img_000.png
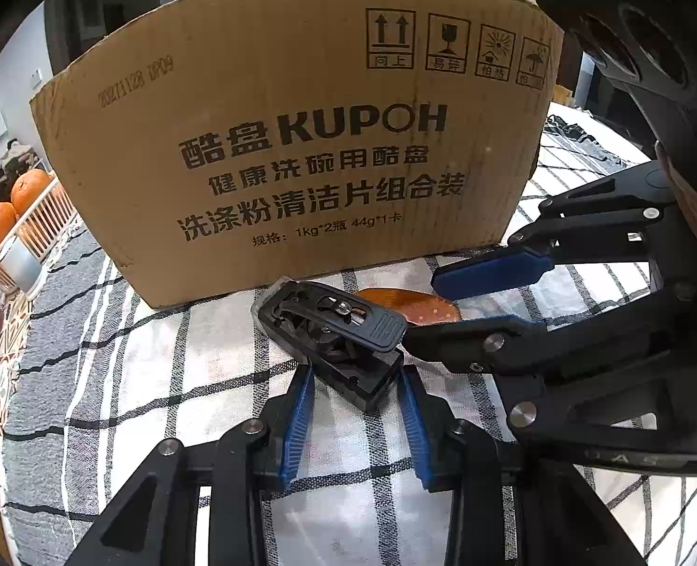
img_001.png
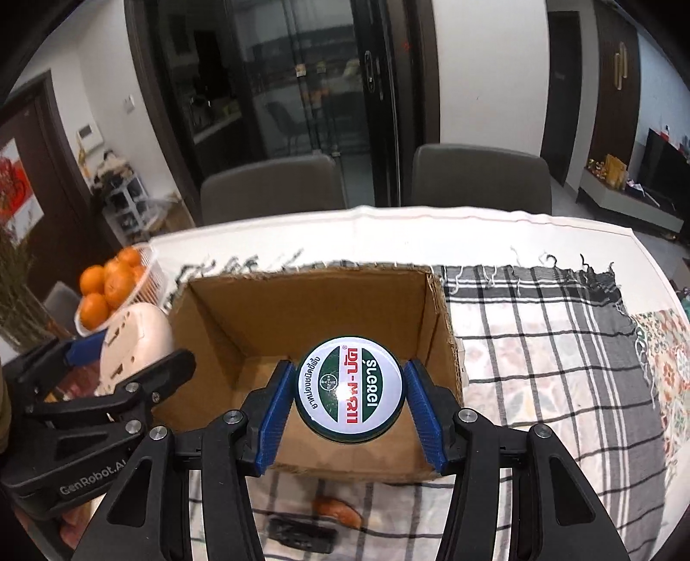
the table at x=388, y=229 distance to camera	480 millimetres.
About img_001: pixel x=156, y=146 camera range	1107 millimetres.
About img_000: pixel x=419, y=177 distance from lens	120 millimetres.
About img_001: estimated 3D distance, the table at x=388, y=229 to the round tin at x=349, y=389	416 millimetres.
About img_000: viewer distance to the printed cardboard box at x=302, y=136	96 millimetres.
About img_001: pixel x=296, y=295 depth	224 millimetres.
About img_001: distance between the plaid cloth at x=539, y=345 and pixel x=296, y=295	314 millimetres.
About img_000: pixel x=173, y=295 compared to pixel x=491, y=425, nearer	Pixel x=491, y=425.
